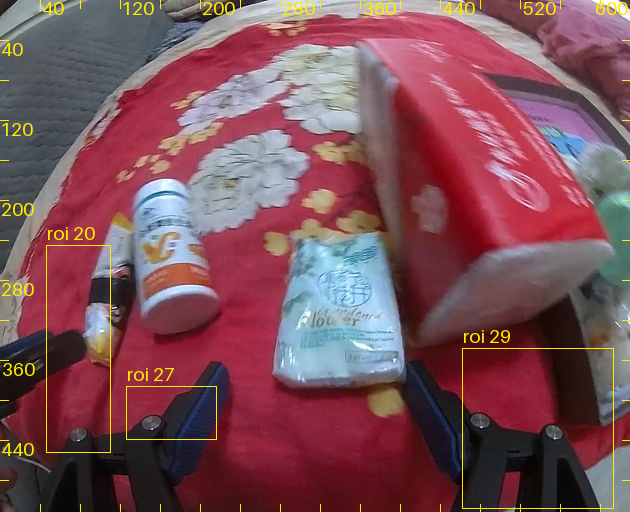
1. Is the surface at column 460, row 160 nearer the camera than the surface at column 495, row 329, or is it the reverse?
the surface at column 460, row 160
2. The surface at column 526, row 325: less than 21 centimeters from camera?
yes
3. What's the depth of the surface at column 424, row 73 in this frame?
11 centimeters
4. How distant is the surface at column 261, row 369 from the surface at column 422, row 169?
12 centimeters
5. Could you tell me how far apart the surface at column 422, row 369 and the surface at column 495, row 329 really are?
5 centimeters
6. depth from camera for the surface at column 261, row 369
13 centimeters
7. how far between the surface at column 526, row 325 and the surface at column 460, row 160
10 centimeters
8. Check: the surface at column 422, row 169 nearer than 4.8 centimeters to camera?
no
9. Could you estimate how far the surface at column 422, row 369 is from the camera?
10 centimeters
